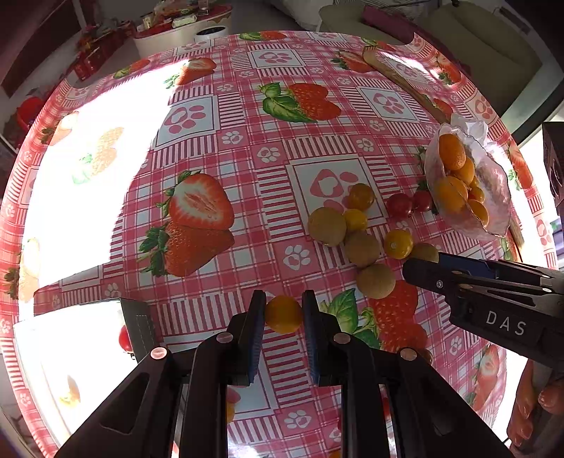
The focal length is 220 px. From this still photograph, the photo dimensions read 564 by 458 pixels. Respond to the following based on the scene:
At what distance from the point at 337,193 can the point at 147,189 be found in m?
0.167

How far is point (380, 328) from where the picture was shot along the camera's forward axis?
0.143 m

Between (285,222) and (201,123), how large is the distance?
0.451 ft

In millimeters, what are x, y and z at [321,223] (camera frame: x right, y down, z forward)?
(25, -11, 142)

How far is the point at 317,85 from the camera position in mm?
218

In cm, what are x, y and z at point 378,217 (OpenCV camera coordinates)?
(7.8, -1.9, 17.0)

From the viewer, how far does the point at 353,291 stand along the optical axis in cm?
15.1

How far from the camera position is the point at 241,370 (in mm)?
68

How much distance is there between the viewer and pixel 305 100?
0.674 feet

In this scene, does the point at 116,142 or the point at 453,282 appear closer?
the point at 453,282

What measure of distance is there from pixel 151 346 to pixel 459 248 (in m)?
0.281

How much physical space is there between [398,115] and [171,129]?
268 mm

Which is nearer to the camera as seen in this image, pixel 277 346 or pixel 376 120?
pixel 277 346

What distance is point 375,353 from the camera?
7.2cm

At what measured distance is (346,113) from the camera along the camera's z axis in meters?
0.205

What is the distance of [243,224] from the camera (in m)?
0.159

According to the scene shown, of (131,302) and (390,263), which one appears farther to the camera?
(390,263)

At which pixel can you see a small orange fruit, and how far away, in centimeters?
[282, 314], 11.2 centimeters
